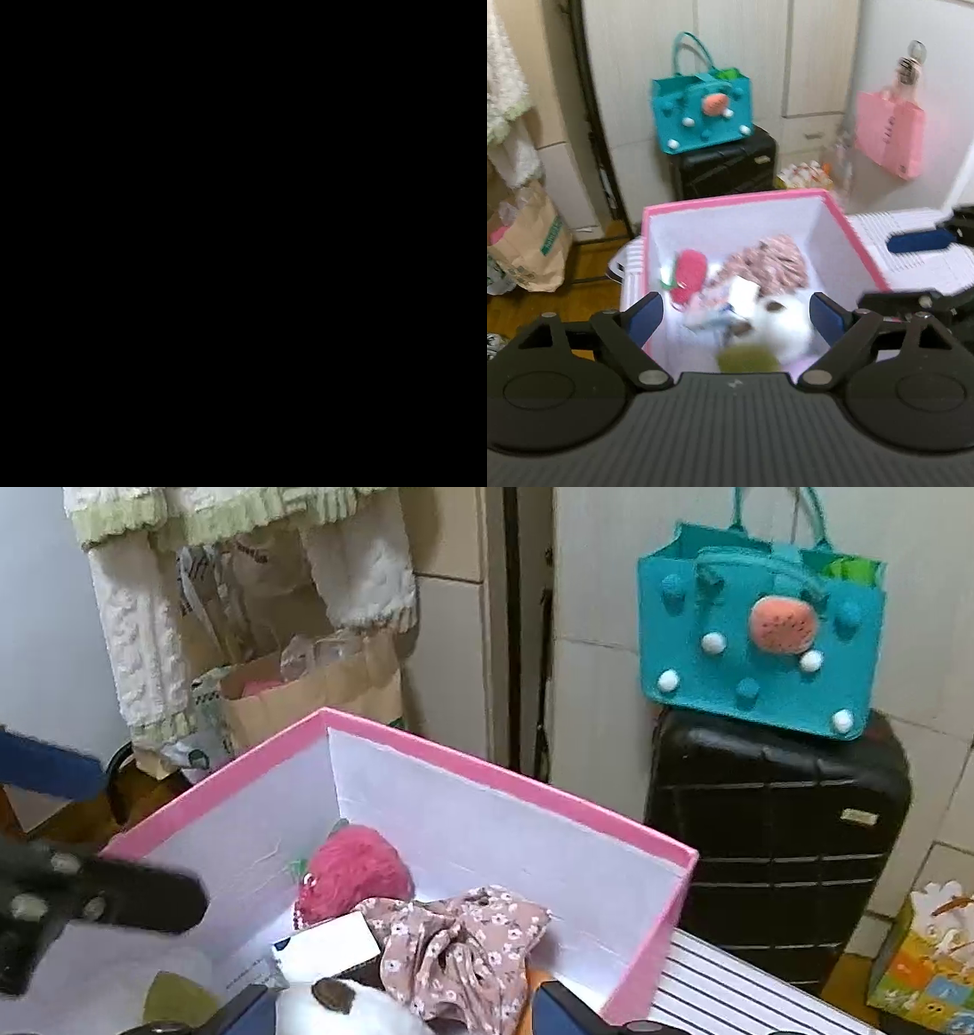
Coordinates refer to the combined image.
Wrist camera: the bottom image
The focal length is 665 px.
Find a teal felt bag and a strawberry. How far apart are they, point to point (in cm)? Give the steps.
Teal felt bag: at (758, 634), depth: about 62.5 cm
Strawberry: at (353, 871), depth: about 33.1 cm
Offset in the image plane: about 48.6 cm
Depth offset = 62.5 - 33.1 = 29.4 cm
Total distance = sqrt(offset in the image plane^2 + depth offset^2) = sqrt(48.6^2 + 29.4^2) = 56.8 cm
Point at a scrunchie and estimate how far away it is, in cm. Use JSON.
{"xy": [455, 944], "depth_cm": 26.2}
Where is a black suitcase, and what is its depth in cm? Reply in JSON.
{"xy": [776, 846], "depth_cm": 75.3}
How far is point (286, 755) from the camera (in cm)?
32.9
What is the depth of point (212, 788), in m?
0.30
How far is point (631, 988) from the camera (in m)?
0.22
